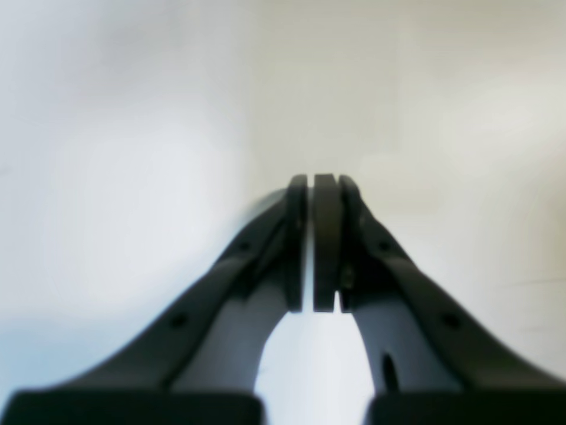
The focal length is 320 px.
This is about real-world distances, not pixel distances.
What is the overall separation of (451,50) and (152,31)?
11.9cm

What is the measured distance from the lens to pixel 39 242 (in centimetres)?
14.9

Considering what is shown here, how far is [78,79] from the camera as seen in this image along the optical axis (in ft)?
0.466

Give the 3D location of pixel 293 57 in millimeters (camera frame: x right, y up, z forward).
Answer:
(5, 61, 127)

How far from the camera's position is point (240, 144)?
0.131 metres

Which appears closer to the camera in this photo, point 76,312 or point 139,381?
point 139,381

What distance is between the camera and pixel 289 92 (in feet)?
0.419

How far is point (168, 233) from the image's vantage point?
0.138 metres

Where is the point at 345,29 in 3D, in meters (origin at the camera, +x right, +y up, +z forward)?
(0.025, 0.072, 0.124)

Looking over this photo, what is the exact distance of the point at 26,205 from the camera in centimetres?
14.9

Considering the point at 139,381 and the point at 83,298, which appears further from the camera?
the point at 83,298

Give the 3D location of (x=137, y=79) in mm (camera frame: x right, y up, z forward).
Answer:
(-58, 54, 137)

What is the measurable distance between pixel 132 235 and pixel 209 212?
0.113 ft

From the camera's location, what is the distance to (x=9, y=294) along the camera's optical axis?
152 mm

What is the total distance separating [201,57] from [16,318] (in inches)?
5.44

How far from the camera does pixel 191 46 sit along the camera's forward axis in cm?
13.3

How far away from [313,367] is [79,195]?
12.0 centimetres

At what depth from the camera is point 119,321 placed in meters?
0.143

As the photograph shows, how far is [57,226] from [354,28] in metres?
0.148

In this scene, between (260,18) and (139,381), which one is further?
(260,18)

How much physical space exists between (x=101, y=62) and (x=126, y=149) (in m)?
0.037
